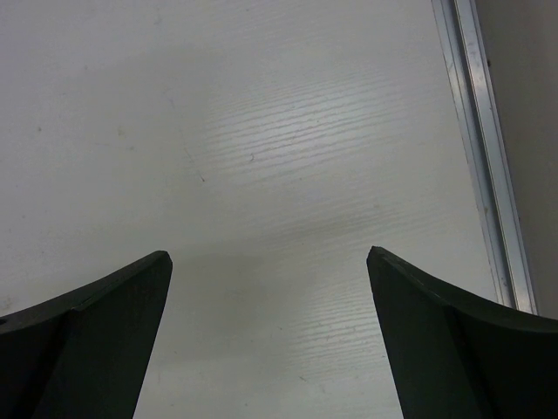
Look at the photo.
Tell me how far into the scene the thin metal strip located at (x=488, y=175) sits, measured from the camera.
A: 585 millimeters B: 385 millimeters C: 254 millimeters
C
So how far away from us is pixel (x=71, y=174) in this picture?
A: 246 millimeters B: 487 millimeters
A
what depth is pixel (x=91, y=24) at
A: 238 millimeters B: 69 millimeters C: 440 millimeters D: 128 millimeters
A
Please report the distance between the lens and pixel (x=462, y=204).
A: 422 millimeters B: 764 millimeters C: 233 millimeters D: 129 millimeters
C
If I'm looking through this camera, how far away is pixel (x=445, y=184)?
A: 233 millimeters B: 92 millimeters C: 58 millimeters D: 147 millimeters
A
